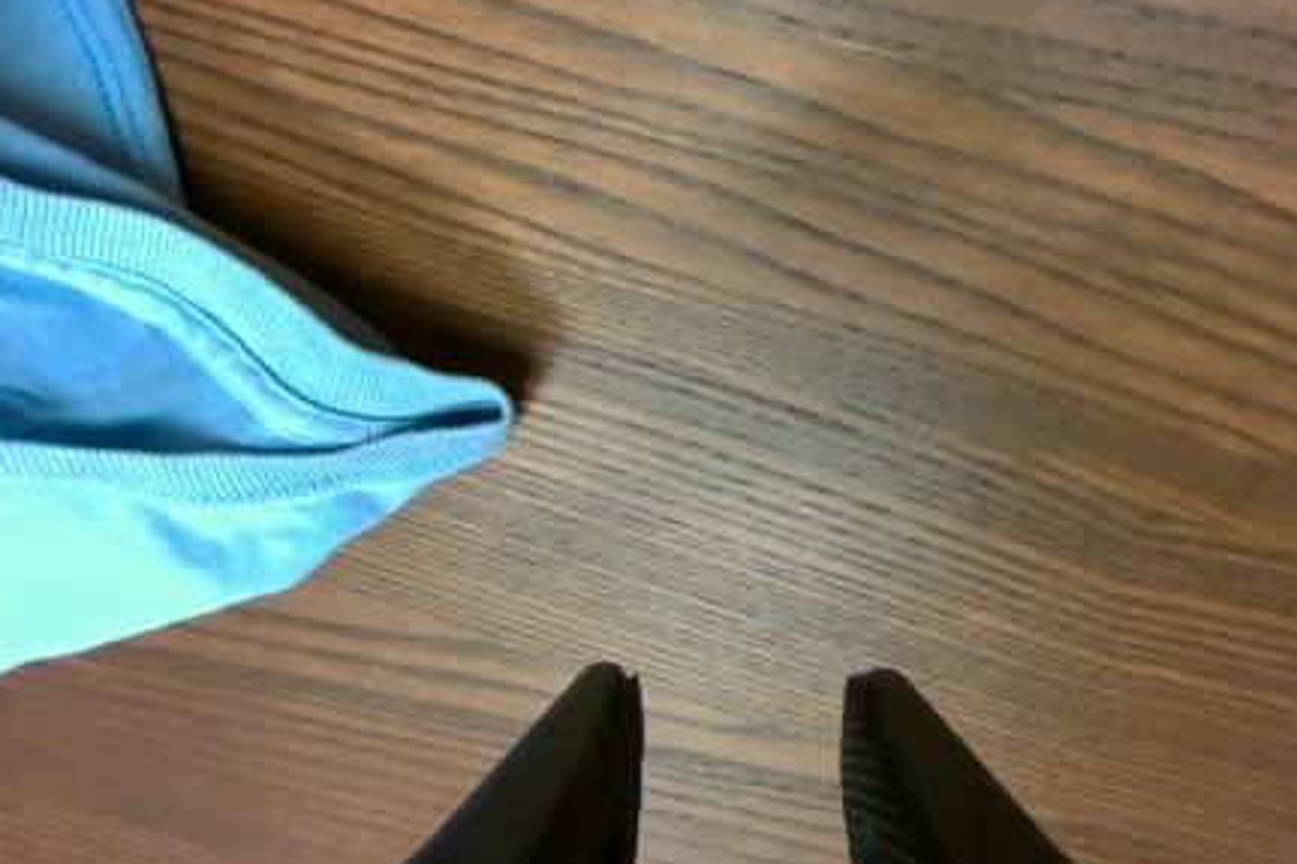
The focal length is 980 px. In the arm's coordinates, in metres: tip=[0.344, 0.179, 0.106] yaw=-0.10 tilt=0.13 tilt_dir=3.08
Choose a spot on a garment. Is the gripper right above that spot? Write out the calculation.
Garment: at (106, 425)
Where the gripper would land: (815, 300)
Gap right in the picture ≈ -0.143 m
Gap up in the picture ≈ -0.025 m
Picture right, in the arm's axes = (cos(yaw), sin(yaw)) = (cos(-0.10), sin(-0.10)) = (0.995, -0.100)
Picture up, in the arm's axes = (-sin(yaw), cos(yaw)) = (0.100, 0.995)
Move = gap right · picture right + gap up · picture up = -0.143 · (0.995, -0.100) + (-0.025) · (0.100, 0.995) = (-0.145, -0.011) m
Target = tip + move = (0.344, 0.179) + (-0.145, -0.011) = (0.199, 0.168) m
Length of the move = √((-0.145)² + (-0.011)²) = 0.145 m
Lined up (within 0.02 m)? 0.145 ≥ 0.02, so no
